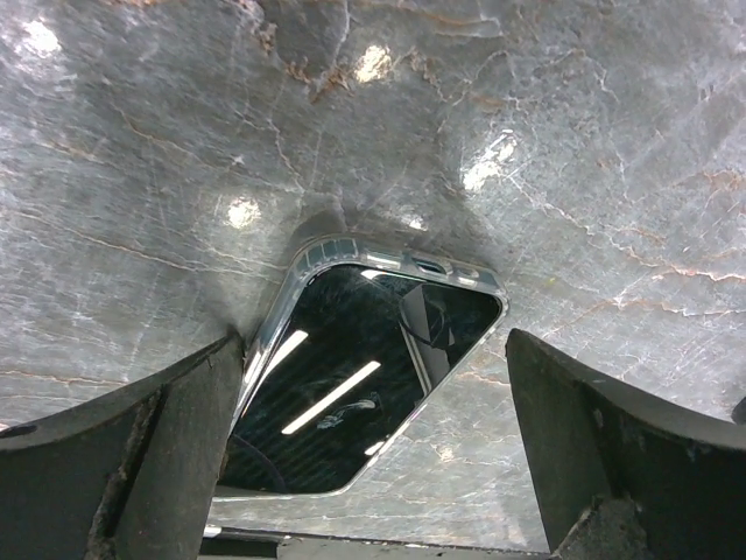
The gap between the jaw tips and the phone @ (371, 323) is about 10mm.
